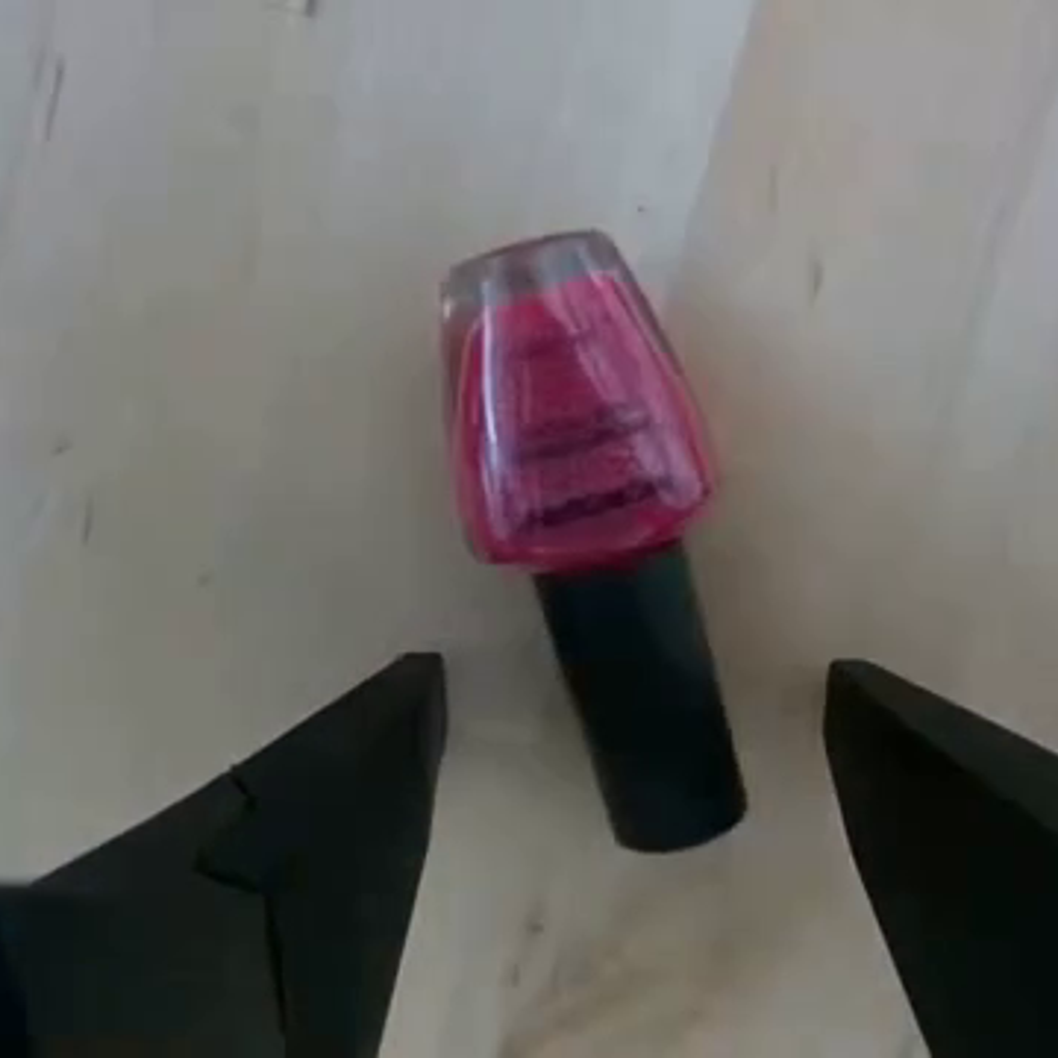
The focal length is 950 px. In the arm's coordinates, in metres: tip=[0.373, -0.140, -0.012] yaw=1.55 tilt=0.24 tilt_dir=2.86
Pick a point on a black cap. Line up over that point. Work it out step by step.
Black cap: pixel (653, 706)
Spot straight below the gripper: (640, 692)
Gap right in the image: about -0.001 m
Gap up in the image: about 0.003 m
Image right, in the arm's axes = (cos(yaw), sin(yaw)) = (cos(1.55), sin(1.55)) = (0.021, 1.000)
Image up, in the arm's axes = (-sin(yaw), cos(yaw)) = (-1.000, 0.021)
Move = gap right * image right + gap up * image up = -0.001 * (0.021, 1.000) + 0.003 * (-1.000, 0.021) = (-0.003, -0.001) m
New position = tip + move = (0.373, -0.140) + (-0.003, -0.001) = (0.370, -0.141) m
Distance to move = sqrt((-0.003)^2 + (-0.001)^2) = 0.003 m
Lined up before the move (within 0.02 m)? 0.003 < 0.02, so yes
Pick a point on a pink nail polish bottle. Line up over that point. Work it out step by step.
Pink nail polish bottle: pixel (580, 439)
Spot straight below the gripper: (640, 692)
Gap right in the image: about -0.009 m
Gap up in the image: about 0.030 m
Image right, in the arm's axes = (cos(yaw), sin(yaw)) = (cos(1.55), sin(1.55)) = (0.021, 1.000)
Image up, in the arm's axes = (-sin(yaw), cos(yaw)) = (-1.000, 0.021)
Move = gap right * image right + gap up * image up = -0.009 * (0.021, 1.000) + 0.030 * (-1.000, 0.021) = (-0.030, -0.008) m
New position = tip + move = (0.373, -0.140) + (-0.030, -0.008) = (0.343, -0.148) m
Distance to move = sqrt((-0.030)^2 + (-0.008)^2) = 0.031 m
Lined up before the move (within 0.02 m)? 0.031 >= 0.02, so no
